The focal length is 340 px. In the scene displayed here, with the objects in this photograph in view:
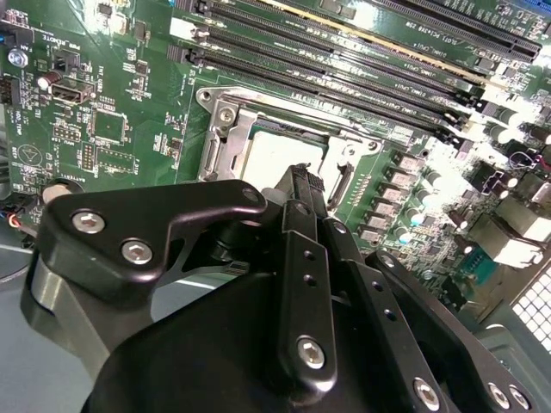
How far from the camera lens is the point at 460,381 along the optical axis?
86mm

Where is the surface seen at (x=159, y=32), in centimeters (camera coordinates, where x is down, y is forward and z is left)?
(-7.9, 15.6, 5.3)

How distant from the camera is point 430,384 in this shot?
7.0 cm

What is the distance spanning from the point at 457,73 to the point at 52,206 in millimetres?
160

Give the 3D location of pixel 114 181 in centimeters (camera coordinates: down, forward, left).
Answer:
(-1.3, 19.4, 9.1)

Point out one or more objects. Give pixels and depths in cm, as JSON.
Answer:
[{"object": "cpu", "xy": [269, 155], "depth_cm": 18.2}]

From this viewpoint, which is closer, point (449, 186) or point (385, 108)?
point (385, 108)

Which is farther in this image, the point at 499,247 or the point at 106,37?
the point at 499,247

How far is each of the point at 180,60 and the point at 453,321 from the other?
14.2 cm

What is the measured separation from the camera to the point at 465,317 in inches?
9.08

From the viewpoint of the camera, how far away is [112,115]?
17.5cm

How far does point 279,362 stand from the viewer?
64mm

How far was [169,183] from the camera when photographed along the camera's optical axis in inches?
7.75

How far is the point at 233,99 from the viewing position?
0.170 metres

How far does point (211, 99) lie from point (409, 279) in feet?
0.405

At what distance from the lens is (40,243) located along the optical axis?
2.81 inches

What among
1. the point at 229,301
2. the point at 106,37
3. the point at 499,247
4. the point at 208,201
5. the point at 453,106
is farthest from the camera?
the point at 499,247
